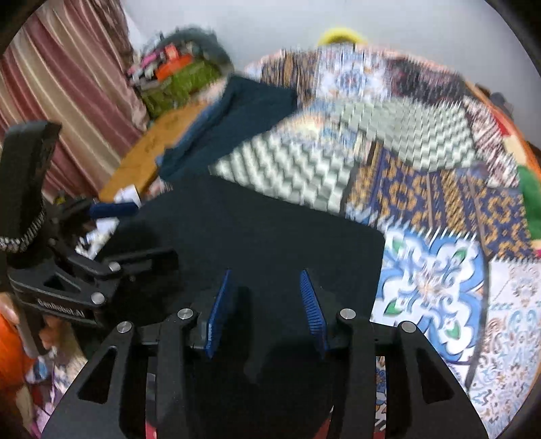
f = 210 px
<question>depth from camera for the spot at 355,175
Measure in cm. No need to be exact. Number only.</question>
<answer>23</answer>
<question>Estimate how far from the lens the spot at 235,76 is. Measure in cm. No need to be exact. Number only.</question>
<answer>43</answer>
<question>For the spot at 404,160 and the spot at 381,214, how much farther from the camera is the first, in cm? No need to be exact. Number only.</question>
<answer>4</answer>
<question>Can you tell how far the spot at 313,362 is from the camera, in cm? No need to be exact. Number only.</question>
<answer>11</answer>
